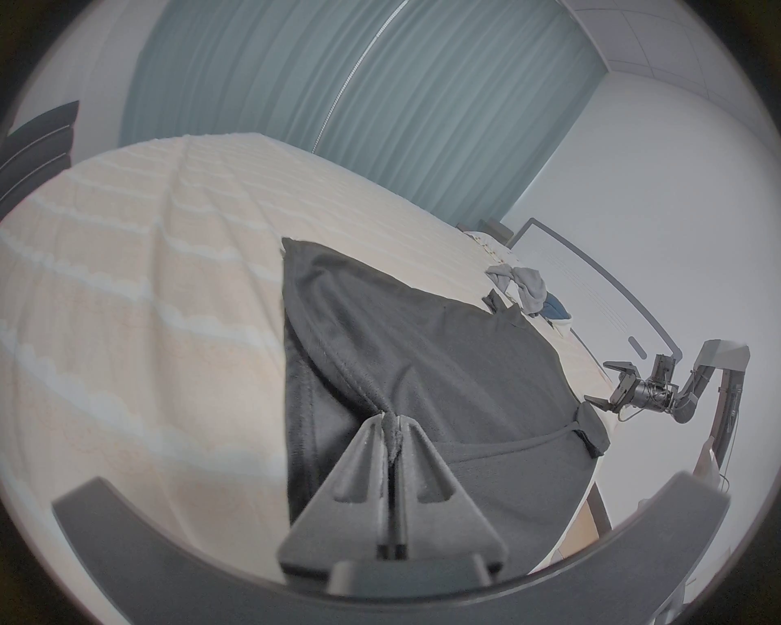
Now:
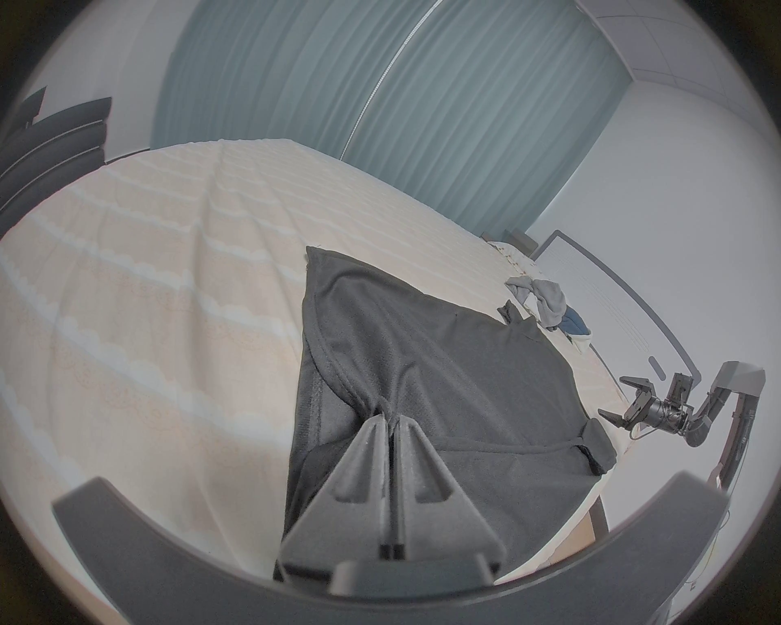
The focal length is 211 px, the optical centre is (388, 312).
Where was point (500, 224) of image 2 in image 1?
[475, 213]
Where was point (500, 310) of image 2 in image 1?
[485, 300]
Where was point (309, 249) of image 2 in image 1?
[285, 241]
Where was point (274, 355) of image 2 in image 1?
[251, 370]
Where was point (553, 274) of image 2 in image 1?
[529, 262]
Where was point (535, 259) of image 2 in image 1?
[511, 247]
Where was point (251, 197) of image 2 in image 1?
[217, 192]
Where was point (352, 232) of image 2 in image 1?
[328, 224]
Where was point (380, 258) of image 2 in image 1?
[361, 252]
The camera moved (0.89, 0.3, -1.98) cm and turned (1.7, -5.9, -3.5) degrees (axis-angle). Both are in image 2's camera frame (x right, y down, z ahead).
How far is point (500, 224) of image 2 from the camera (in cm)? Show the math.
In image 1: (475, 213)
Lens distortion: too large to triangulate
Estimated depth ~ 171.5 cm
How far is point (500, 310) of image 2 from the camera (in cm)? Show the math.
In image 1: (485, 300)
Lens distortion: too large to triangulate
Estimated depth ~ 45.1 cm
